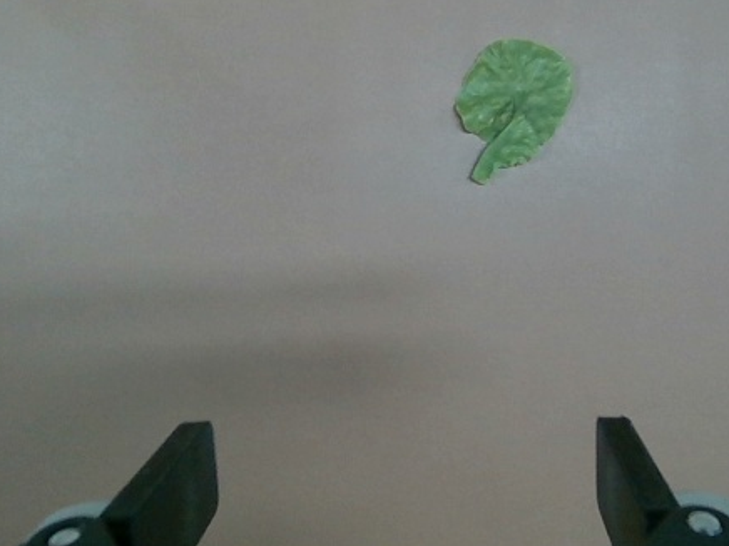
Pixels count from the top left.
longest dimension the leaf at (515, 97)
Reply in plain English.

Around 14.3 cm long.

Teleop here, how wide is the leaf at (515, 97) so I can set the jaws? Reply in plain English.

Roughly 10.0 cm.

Looking at this photo, what's the depth of the leaf at (515, 97)? Reply in plain English.

Depth: 63.6 cm.

